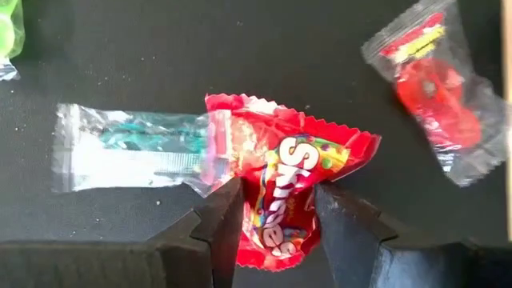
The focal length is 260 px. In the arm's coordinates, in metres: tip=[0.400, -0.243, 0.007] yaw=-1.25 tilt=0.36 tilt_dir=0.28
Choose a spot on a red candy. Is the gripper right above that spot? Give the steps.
Red candy: pixel (284, 192)
Going straight down, the gripper lands at: (281, 191)
Offset right in the image ≈ 0.000 m
Offset up in the image ≈ 0.002 m
Image right, in the arm's axes = (cos(yaw), sin(yaw)) = (cos(-1.25), sin(-1.25)) = (0.315, -0.949)
Image up, in the arm's axes = (-sin(yaw), cos(yaw)) = (0.949, 0.315)
Move = offset right × image right + offset up × image up = 0.000 × (0.315, -0.949) + 0.002 × (0.949, 0.315) = (0.002, 0.001) m
Target = tip + move = (0.400, -0.243) + (0.002, 0.001) = (0.402, -0.242) m
Distance to move = √(0.002² + 0.001²) = 0.002 m
Lined up (within 0.02 m)? 0.002 < 0.02, so yes
